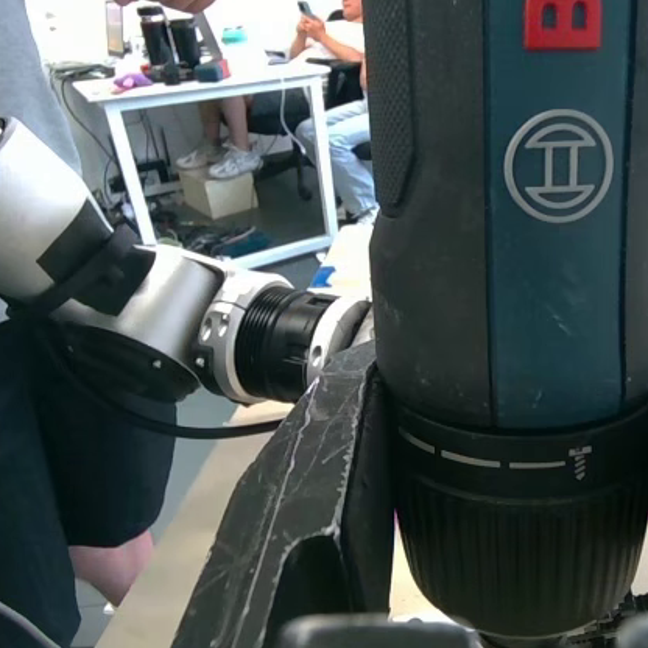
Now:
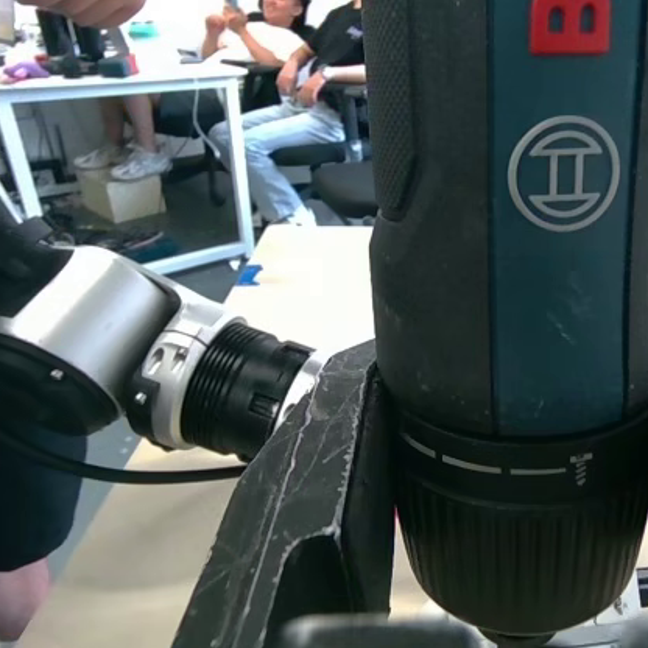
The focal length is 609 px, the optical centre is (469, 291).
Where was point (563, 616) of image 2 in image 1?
on the gripper
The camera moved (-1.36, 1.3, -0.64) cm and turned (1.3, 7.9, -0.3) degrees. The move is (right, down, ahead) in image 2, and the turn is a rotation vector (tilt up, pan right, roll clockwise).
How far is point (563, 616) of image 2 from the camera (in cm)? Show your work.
Match in image 1: it moves with the camera, so can't triangulate
Depth ≈ 8.4 cm
